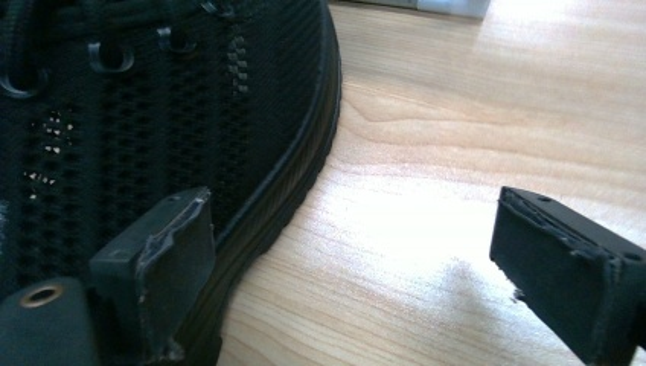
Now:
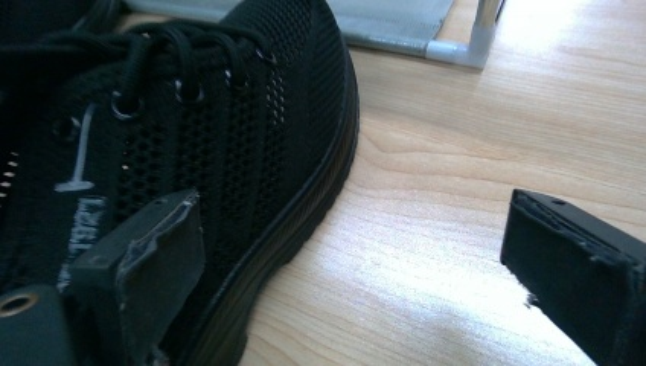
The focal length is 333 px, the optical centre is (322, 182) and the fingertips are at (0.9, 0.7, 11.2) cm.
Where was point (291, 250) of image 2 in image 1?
[267, 239]
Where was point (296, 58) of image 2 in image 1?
[258, 11]
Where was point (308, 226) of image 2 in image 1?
[285, 211]
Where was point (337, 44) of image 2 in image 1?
out of view
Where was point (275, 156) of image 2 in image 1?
[238, 134]
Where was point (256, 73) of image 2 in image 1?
[204, 32]
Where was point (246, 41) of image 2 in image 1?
out of view
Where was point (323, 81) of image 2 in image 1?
[295, 40]
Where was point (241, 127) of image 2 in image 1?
[189, 101]
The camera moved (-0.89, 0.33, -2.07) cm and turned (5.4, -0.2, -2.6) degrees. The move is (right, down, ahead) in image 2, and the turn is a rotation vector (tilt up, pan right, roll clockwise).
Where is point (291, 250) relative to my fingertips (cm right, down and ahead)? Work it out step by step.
In image 1: (267, 239)
Lens distortion: small
Without the rotation = (267, 239) rotated by (-5.4, 0.2, 2.6) degrees = (264, 269)
Disparity in x = 264 − 291 = -27 px
Pixels from centre = 264 − 322 = -58 px
Depth = (focal length × move right − pixels from centre × move ahead) ÷ disparity = (333 × (-0.89) − (-58) × (-2.07)) ÷ (-27) = (-296.37 − 120.06) ÷ (-27) = -416.43 ÷ (-27) = 15.4 cm
Right of the camera = (x − centre x) × depth ÷ focal length = (291 − 322) × 15.4 ÷ 333 = -1.4 cm
Down from the camera = (y − centre y) × depth ÷ focal length = (250 − 182) × 15.4 ÷ 333 = 3.1 cm
From the fingertips = (right, down, depth) − fingertips = (-1.4, 3.1, 15.4) − (0.9, 0.7, 11.2) = (-2.3, 2.4, 4.2) cm
Would closing now pinch that exact spot? no
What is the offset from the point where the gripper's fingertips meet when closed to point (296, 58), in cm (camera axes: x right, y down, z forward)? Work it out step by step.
In image 1: (258, 11)
Lens distortion: small
Without the rotation = (258, 11) rotated by (-5.4, 0.2, 2.6) degrees = (269, 46)
Disparity in x = 269 − 296 = -27 px
Pixels from centre = 269 − 322 = -53 px
Depth = (focal length × move right − pixels from centre × move ahead) ÷ disparity = (333 × (-0.89) − (-53) × (-2.07)) ÷ (-27) = (-296.37 − 109.71) ÷ (-27) = -406.08 ÷ (-27) = 15.0 cm
Right of the camera = (x − centre x) × depth ÷ focal length = (296 − 322) × 15.0 ÷ 333 = -1.2 cm
Down from the camera = (y − centre y) × depth ÷ focal length = (58 − 182) × 15.0 ÷ 333 = -5.6 cm
From the fingertips = (right, down, depth) − fingertips = (-1.2, -5.6, 15.0) − (0.9, 0.7, 11.2) = (-2.1, -6.3, 3.8) cm
Would closing now pinch that exact spot? no
